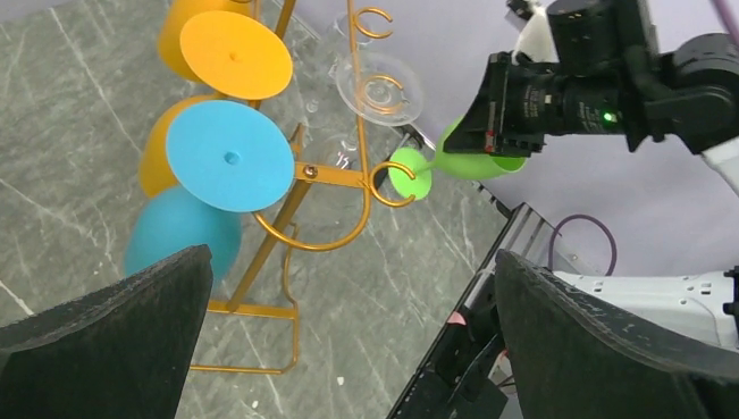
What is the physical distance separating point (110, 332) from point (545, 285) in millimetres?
91

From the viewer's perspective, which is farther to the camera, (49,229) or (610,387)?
(49,229)

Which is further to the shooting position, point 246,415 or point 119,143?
point 119,143

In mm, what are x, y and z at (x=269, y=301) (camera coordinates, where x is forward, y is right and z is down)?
(609, -123, 114)

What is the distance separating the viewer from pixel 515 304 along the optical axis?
0.417 ft

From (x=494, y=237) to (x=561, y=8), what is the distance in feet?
1.642

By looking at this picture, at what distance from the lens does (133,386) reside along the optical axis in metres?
0.103

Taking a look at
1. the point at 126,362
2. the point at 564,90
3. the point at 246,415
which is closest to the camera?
the point at 126,362

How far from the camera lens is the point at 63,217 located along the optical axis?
0.550 m

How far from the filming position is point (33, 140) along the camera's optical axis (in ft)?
1.889

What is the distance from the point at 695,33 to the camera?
2.004 feet

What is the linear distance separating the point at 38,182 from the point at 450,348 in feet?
1.813

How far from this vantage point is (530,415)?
0.380 ft

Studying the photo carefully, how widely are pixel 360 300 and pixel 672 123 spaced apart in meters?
0.425

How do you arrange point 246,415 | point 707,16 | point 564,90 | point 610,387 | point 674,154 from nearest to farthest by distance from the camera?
1. point 610,387
2. point 564,90
3. point 246,415
4. point 707,16
5. point 674,154

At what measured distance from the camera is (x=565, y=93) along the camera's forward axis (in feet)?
1.374

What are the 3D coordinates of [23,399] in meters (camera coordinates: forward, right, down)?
(0.070, -0.050, 0.027)

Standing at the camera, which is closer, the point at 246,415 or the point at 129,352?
the point at 129,352

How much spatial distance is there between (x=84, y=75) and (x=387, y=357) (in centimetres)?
54.7

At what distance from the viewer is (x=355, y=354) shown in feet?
2.050

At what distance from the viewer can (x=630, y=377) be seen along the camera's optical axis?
0.236 feet

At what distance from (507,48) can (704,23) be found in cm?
25.5

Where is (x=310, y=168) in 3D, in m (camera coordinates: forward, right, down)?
(0.312, -0.037, -0.026)
